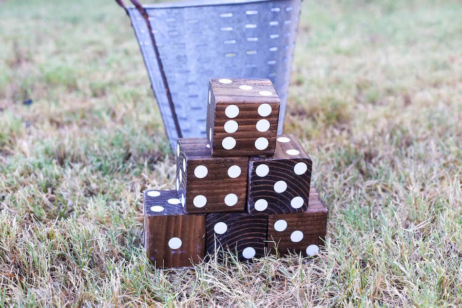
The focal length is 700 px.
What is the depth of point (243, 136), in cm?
100.0
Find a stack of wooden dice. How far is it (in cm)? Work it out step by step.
Pixel: (236, 185)
Edges: (187, 265), (278, 97)
Size in the image = √((278 − 187)² + (265 − 97)²) = 191 px
Real size ≈ 28.1 cm
Depth = focal length × real size ÷ size in the image = 700 × 28.1 ÷ 191 = 103.0 cm
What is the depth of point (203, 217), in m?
1.025
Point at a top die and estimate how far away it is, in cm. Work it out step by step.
Pixel: (242, 117)
Edges: (242, 79), (243, 155)
Size in the image = √((243 − 242)² + (155 − 79)²) = 76 px
Real size ≈ 10.9 cm
Depth = focal length × real size ÷ size in the image = 700 × 10.9 ÷ 76 = 100.4 cm
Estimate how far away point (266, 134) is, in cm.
100.6
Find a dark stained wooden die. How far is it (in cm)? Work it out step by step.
Pixel: (280, 179)
Edges: (265, 212), (296, 140)
Size in the image = √((296 − 265)² + (212 − 140)²) = 78 px
Real size ≈ 11.6 cm
Depth = focal length × real size ÷ size in the image = 700 × 11.6 ÷ 78 = 104.1 cm
